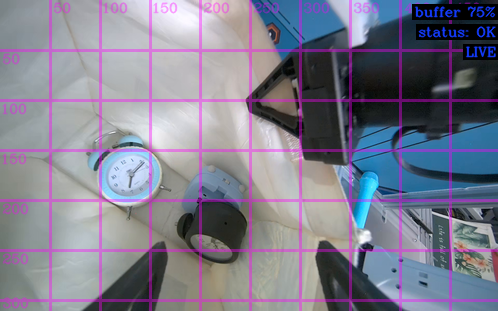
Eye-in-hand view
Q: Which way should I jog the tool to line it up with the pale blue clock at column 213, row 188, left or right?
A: left
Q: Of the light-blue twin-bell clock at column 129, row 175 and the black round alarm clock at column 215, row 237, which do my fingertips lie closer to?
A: the black round alarm clock
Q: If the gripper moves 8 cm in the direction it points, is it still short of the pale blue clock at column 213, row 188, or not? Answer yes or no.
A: yes
